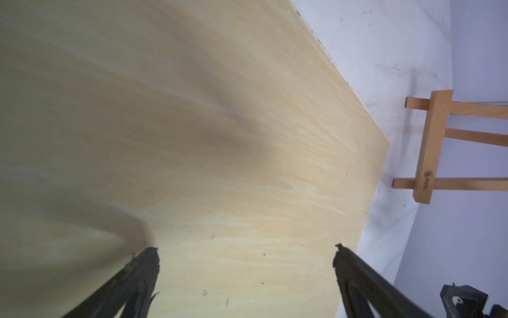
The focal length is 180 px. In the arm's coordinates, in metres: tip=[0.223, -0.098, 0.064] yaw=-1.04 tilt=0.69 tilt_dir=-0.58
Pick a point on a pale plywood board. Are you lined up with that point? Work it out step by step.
Pale plywood board: pixel (191, 135)
Going straight down, the gripper lands at: (212, 218)
Offset right in the image ≈ -0.013 m
Offset up in the image ≈ 0.060 m
Image right, in the arm's axes = (cos(yaw), sin(yaw)) = (cos(-1.04), sin(-1.04)) = (0.506, -0.862)
Image up, in the arm's axes = (-sin(yaw), cos(yaw)) = (0.862, 0.506)
Move = offset right × image right + offset up × image up = -0.013 × (0.506, -0.862) + 0.060 × (0.862, 0.506) = (0.045, 0.042) m
Goal = tip + move = (0.223, -0.098) + (0.045, 0.042) = (0.268, -0.056) m
Distance to move = √(0.045² + 0.042²) = 0.062 m
Lined up (within 0.02 m)? 0.062 ≥ 0.02, so no
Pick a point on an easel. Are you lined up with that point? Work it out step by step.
Easel: pixel (440, 106)
Going straight down, the gripper lands at: (212, 218)
Offset right in the image ≈ 0.393 m
Offset up in the image ≈ 0.091 m
Image right, in the arm's axes = (cos(yaw), sin(yaw)) = (cos(-1.04), sin(-1.04)) = (0.506, -0.862)
Image up, in the arm's axes = (-sin(yaw), cos(yaw)) = (0.862, 0.506)
Move = offset right × image right + offset up × image up = 0.393 × (0.506, -0.862) + 0.091 × (0.862, 0.506) = (0.277, -0.293) m
Goal = tip + move = (0.223, -0.098) + (0.277, -0.293) = (0.500, -0.391) m
Distance to move = √(0.277² + (-0.293)²) = 0.403 m
Lined up (within 0.02 m)? 0.403 ≥ 0.02, so no
